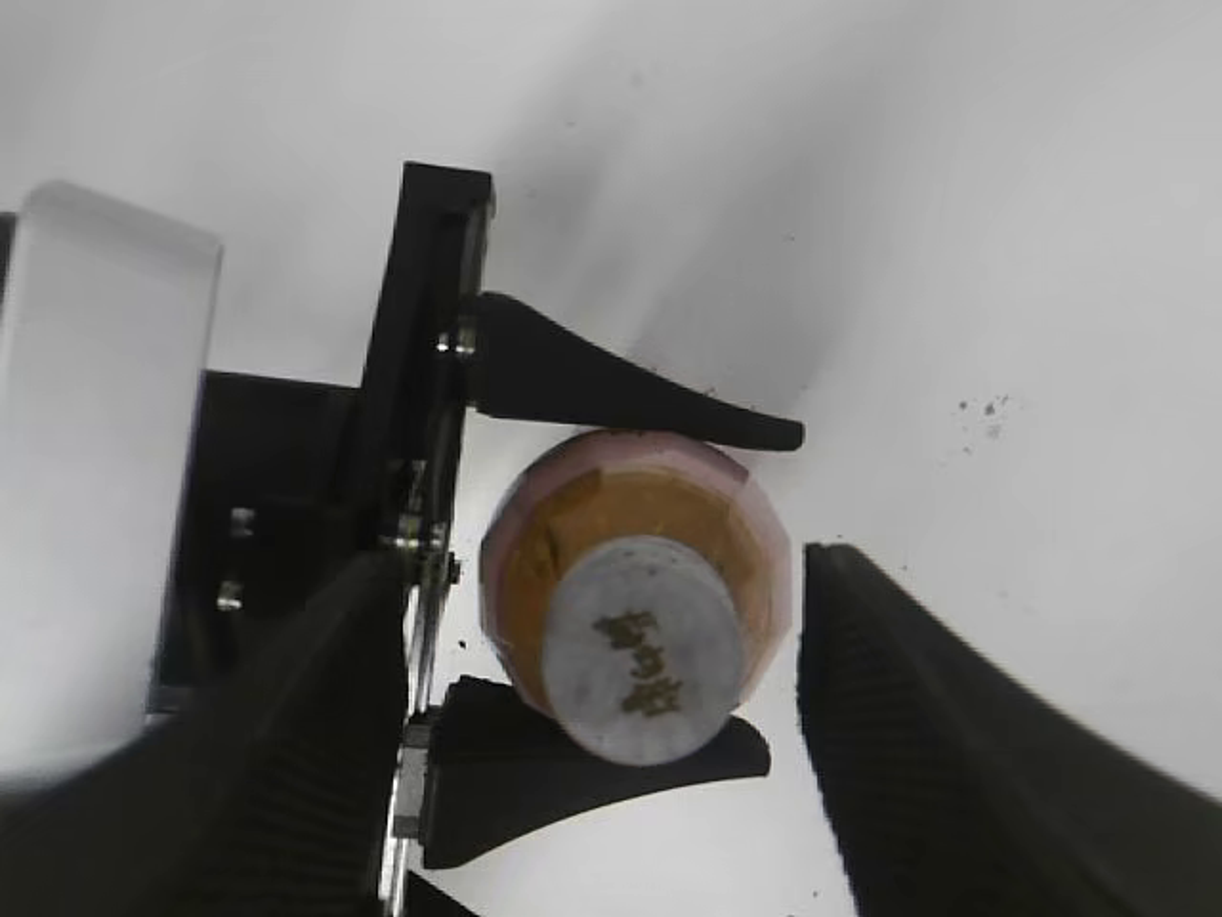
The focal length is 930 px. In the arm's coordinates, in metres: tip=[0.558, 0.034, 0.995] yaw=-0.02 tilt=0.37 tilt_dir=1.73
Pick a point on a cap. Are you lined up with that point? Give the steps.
Cap: at (640, 652)
Spot straight below the gripper: (608, 608)
Error right in the picture ≈ 0.004 m
Error up in the picture ≈ -0.006 m
Picture right, in the arm's axes = (cos(yaw), sin(yaw)) = (cos(-0.02), sin(-0.02)) = (1.000, -0.020)
Picture up, in the arm's axes = (-sin(yaw), cos(yaw)) = (0.020, 1.000)
Move = error right × picture right + error up × picture up = 0.004 × (1.000, -0.020) + (-0.006) × (0.020, 1.000) = (0.004, -0.006) m
Target = tip + move = (0.558, 0.034) + (0.004, -0.006) = (0.562, 0.028) m
Length of the move = √(0.004² + (-0.006)²) = 0.007 m
Lined up (within 0.02 m)? 0.007 < 0.02, so yes
